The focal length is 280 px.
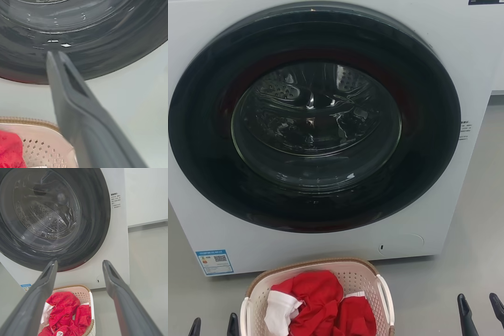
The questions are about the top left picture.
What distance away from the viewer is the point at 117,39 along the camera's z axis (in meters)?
0.540

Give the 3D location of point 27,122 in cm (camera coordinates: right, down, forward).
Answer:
(-11.0, 7.9, 56.4)

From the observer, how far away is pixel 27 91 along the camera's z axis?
23.07 inches

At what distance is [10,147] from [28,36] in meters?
0.213

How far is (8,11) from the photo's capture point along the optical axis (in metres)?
0.453

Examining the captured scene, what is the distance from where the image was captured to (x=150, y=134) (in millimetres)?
989

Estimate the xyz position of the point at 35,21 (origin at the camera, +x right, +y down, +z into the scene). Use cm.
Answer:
(-8.0, -10.8, 48.6)

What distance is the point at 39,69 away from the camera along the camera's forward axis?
0.514 m

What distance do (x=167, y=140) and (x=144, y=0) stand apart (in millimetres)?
600

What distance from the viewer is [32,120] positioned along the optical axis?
1.873 ft

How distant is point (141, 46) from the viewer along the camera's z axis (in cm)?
55.4

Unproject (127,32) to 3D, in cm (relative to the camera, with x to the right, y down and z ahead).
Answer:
(7.4, -9.3, 53.8)

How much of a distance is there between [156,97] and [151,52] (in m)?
0.587

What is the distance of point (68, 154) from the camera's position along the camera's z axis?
0.570m

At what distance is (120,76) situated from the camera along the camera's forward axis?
63.7cm
